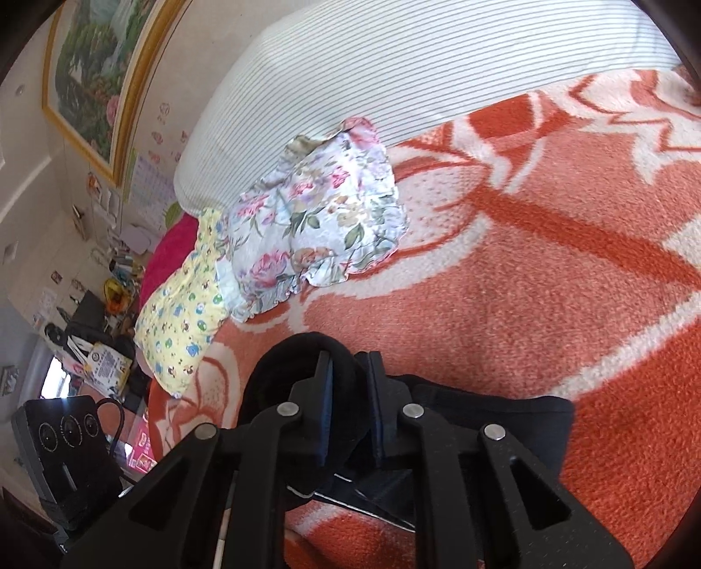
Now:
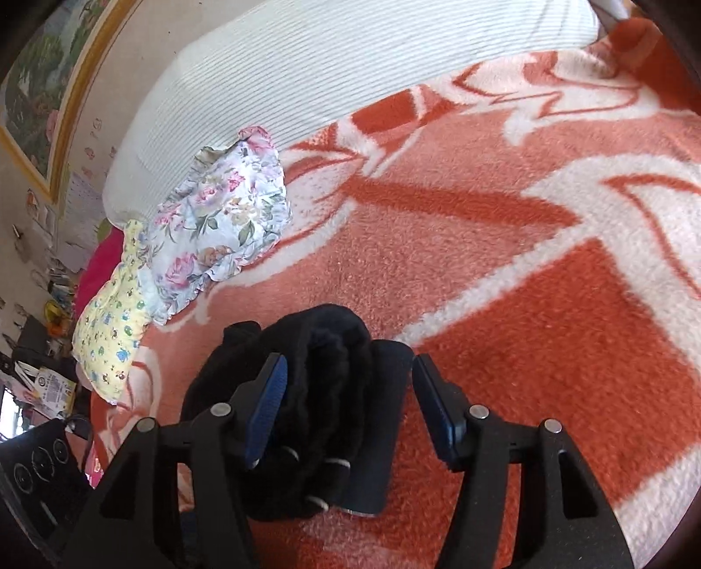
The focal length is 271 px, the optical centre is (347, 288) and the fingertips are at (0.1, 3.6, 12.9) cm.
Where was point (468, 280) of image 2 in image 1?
[623, 336]
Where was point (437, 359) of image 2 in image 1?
[591, 416]
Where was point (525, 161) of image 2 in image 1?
[661, 206]
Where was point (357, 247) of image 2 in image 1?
[503, 276]
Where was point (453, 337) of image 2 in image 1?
[607, 395]
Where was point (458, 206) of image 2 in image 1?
[609, 248]
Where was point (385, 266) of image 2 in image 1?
[540, 306]
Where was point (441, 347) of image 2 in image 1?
[596, 404]
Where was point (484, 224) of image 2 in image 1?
[635, 275]
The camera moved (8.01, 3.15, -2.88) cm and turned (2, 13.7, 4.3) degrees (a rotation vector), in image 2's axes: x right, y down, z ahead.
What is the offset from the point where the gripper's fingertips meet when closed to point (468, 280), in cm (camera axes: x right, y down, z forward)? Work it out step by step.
In image 1: (623, 336)
Lens distortion: too large to triangulate
Depth: about 18.5 cm
Right of the camera: about 8.9 cm
Down from the camera: about -0.6 cm
From the fingertips = (right, down, depth) - fingertips = (8.9, -0.6, 18.5) - (0.1, 3.6, 12.9) = (8.8, -4.2, 5.6) cm
If I closed now, would that point be between the fingertips? no
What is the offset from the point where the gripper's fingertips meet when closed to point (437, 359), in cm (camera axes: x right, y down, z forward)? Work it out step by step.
In image 1: (591, 416)
Lens distortion: too large to triangulate
Depth: about 16.9 cm
Right of the camera: about 6.0 cm
Down from the camera: about 4.7 cm
From the fingertips = (right, down, depth) - fingertips = (6.0, 4.7, 16.9) - (0.1, 3.6, 12.9) = (5.9, 1.1, 4.0) cm
If I closed now, would that point be between the fingertips? no
